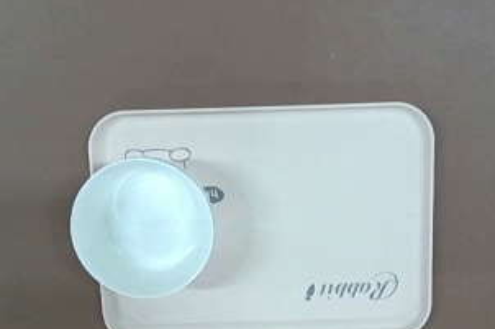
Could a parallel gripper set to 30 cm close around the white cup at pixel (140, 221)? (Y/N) Y
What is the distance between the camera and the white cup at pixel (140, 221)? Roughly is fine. approximately 57 cm
